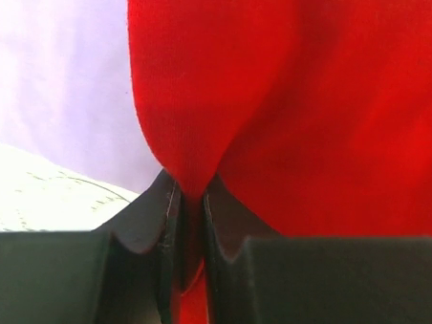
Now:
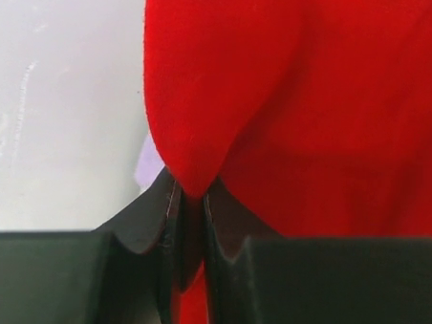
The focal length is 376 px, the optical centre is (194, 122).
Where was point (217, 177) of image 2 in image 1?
on the gripper
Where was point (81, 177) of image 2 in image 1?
out of view
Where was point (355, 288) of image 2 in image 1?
on the gripper
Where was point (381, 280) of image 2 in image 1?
on the gripper
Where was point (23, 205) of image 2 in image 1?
out of view
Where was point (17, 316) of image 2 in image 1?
on the gripper
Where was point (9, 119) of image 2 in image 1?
out of view
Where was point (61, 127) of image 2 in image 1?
out of view
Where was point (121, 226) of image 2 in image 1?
on the gripper
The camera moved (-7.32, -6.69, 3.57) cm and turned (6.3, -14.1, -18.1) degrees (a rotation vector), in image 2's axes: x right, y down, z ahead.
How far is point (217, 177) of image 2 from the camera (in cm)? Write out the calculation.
In image 1: it moves with the camera, so can't triangulate
Depth by eye ≈ 12.0 cm
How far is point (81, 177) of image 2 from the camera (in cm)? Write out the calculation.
In image 1: out of view, so can't triangulate
Depth by eye ≈ 34.2 cm
